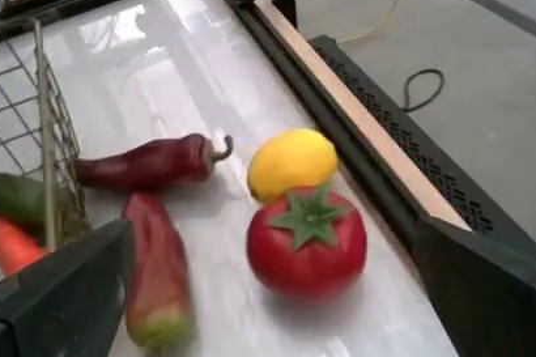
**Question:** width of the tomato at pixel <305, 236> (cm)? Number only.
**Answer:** 6.6

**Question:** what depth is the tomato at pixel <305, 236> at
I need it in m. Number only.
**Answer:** 0.226

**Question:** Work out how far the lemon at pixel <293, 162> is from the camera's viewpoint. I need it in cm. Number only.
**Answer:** 28.3

